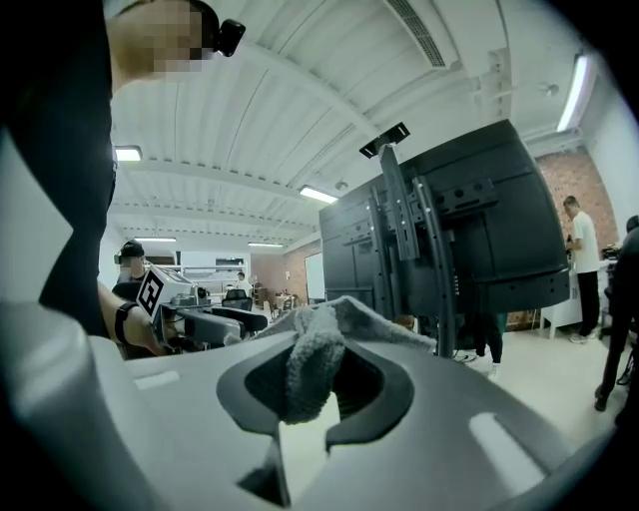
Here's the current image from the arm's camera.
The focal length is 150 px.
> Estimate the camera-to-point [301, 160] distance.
Roughly 2.00m
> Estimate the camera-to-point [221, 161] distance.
Roughly 1.73m
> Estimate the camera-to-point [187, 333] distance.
Roughly 0.13m
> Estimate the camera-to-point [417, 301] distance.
Roughly 0.51m
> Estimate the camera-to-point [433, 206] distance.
Roughly 0.40m
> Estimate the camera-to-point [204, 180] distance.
Roughly 1.78m
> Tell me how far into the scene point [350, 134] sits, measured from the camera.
Roughly 1.58m
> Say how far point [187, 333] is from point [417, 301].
Roughly 0.66m
